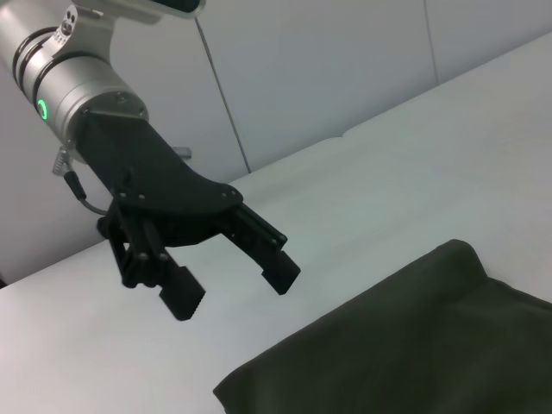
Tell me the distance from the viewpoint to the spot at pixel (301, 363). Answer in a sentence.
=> The camera is 405 mm from the spot at pixel (301, 363).
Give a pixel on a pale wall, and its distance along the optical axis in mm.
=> (345, 52), 878 mm
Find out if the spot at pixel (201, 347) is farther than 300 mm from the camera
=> Yes
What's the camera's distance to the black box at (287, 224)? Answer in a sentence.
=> The camera can't see the black box from here.
